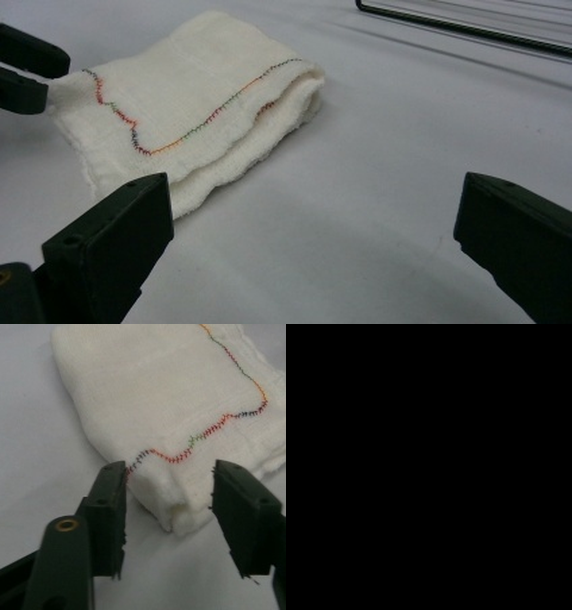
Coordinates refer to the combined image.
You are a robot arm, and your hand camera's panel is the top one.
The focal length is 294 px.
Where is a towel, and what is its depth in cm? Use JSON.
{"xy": [188, 107], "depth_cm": 17.6}
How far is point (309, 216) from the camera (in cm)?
14.0
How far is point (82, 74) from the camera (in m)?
0.211
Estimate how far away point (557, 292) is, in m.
0.061
